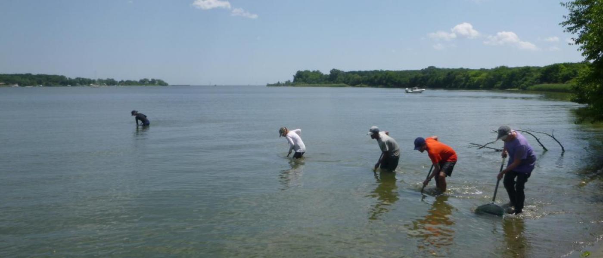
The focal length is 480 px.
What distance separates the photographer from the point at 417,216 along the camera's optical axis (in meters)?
10.1

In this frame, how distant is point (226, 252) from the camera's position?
8188 millimetres

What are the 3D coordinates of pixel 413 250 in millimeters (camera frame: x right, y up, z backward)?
(1910, -2080, -8125)

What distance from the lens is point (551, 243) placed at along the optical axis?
824cm

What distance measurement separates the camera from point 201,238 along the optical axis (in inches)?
350

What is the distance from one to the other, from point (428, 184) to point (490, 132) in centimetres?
1717

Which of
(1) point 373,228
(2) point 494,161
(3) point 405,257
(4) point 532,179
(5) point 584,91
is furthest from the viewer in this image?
(5) point 584,91

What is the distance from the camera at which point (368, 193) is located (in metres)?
12.3

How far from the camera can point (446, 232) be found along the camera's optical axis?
9.03 m

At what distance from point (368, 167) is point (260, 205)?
598cm

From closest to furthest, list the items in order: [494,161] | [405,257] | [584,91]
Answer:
[405,257]
[494,161]
[584,91]

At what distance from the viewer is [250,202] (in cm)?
1145

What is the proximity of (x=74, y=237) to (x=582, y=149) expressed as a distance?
64.7 ft

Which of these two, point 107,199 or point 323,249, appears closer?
point 323,249

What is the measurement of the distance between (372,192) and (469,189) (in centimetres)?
257

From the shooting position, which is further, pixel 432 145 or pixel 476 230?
pixel 432 145

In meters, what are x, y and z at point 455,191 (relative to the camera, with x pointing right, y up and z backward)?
(3.93, -1.61, -12.16)

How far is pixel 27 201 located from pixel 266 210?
19.4ft

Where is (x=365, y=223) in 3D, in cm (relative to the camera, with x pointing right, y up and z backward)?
(132, -193, -971)

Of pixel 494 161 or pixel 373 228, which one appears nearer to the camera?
pixel 373 228

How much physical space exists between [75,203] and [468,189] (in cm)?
989

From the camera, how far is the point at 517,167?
9.06 metres

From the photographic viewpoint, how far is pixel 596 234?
8.66 m
